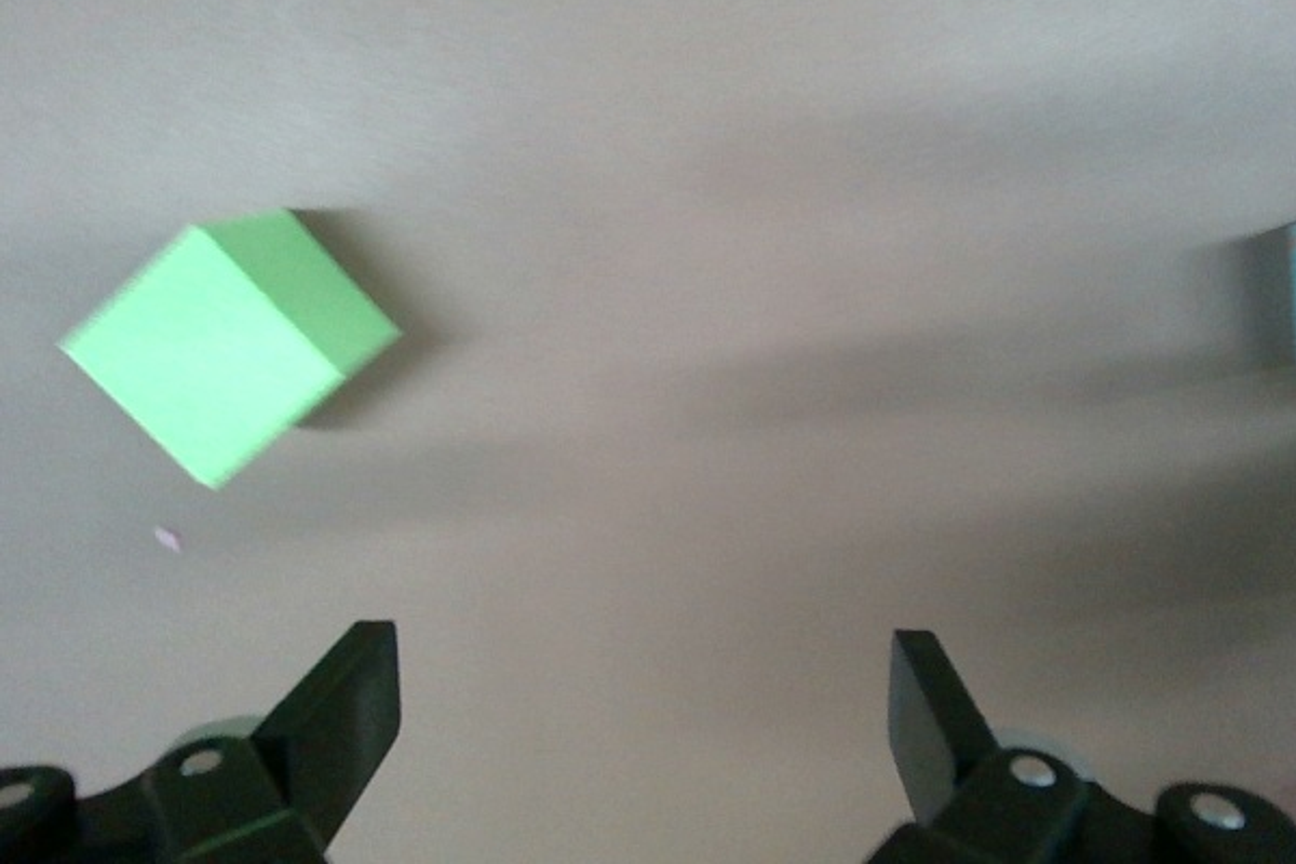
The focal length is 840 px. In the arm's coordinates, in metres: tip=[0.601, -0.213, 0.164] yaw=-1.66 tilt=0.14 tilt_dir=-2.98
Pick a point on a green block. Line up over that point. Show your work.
Green block: at (243, 325)
Going straight down, the gripper lands at: (656, 418)
Error right in the image ≈ -0.126 m
Error up in the image ≈ 0.053 m
Image right, in the arm's axes = (cos(yaw), sin(yaw)) = (cos(-1.66), sin(-1.66)) = (-0.089, -0.996)
Image up, in the arm's axes = (-sin(yaw), cos(yaw)) = (0.996, -0.089)
Move = error right * image right + error up * image up = -0.126 * (-0.089, -0.996) + 0.053 * (0.996, -0.089) = (0.064, 0.121) m
New position = tip + move = (0.601, -0.213) + (0.064, 0.121) = (0.665, -0.092) m
Distance to move = sqrt(0.064^2 + 0.121^2) = 0.137 m
Lined up before moving (within 0.02 m)? 0.137 >= 0.02, so no
